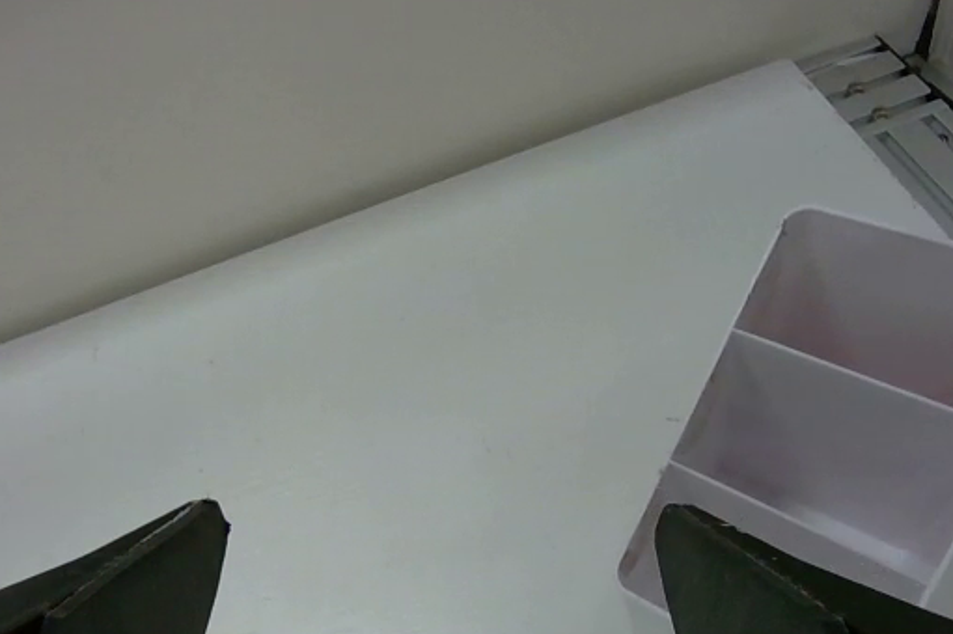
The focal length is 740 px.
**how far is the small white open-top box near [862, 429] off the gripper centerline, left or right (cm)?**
Right by 15.8 centimeters.

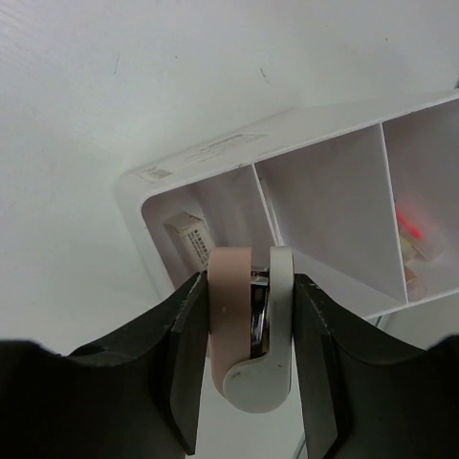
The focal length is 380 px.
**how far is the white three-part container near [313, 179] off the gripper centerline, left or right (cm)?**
Right by 3.5 centimeters.

